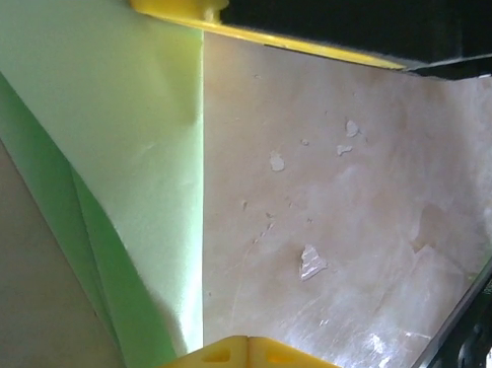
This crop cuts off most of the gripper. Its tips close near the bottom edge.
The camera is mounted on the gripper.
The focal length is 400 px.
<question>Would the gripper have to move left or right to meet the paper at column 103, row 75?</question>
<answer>Left</answer>
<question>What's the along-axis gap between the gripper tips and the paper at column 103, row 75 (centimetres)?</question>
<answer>2.5 cm</answer>
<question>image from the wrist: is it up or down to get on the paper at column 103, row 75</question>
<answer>Up</answer>
